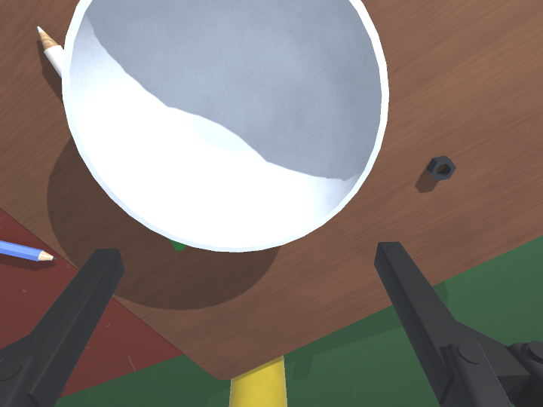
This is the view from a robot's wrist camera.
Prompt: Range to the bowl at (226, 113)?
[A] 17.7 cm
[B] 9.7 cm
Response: [A] 17.7 cm

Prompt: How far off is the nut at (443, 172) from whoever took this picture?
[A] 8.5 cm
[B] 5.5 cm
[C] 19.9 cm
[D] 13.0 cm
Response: [C] 19.9 cm

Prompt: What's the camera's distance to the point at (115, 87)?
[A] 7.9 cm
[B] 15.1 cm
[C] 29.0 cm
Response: [B] 15.1 cm

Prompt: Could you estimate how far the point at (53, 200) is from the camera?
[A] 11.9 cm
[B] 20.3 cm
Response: [B] 20.3 cm

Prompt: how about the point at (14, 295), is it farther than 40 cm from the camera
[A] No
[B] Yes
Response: [A] No

